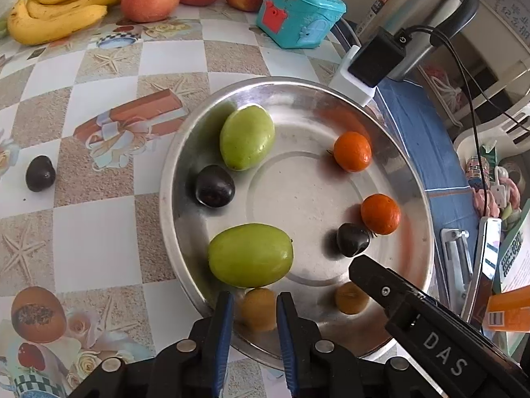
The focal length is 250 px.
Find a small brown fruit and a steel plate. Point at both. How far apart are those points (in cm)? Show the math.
Small brown fruit: pixel (258, 308), depth ≈ 12.8 cm
Steel plate: pixel (175, 174), depth ≈ 13.7 cm
Offset across the image ≈ 8.8 cm
Depth offset = 13.7 - 12.8 = 0.9 cm
Distance = √(offset across the image² + depth offset²) = √(8.8² + 0.9²) = 8.8 cm
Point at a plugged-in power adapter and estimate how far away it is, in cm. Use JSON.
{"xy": [374, 57], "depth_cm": 18.7}
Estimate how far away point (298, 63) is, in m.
0.241
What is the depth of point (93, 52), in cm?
16.8
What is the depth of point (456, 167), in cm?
30.6
